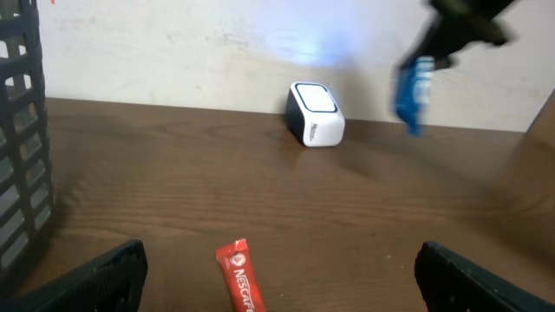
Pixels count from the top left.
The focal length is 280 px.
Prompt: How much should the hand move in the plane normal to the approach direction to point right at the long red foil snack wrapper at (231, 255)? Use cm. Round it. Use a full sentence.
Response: In the gripper frame, pointing the fingers straight at the long red foil snack wrapper at (231, 255) calls for a shift of 5 cm left and 14 cm down.

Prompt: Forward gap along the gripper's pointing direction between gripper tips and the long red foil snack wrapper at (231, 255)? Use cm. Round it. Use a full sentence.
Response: Only counting the approach direction, the long red foil snack wrapper at (231, 255) is forward of the fingertip plane by 14 cm.

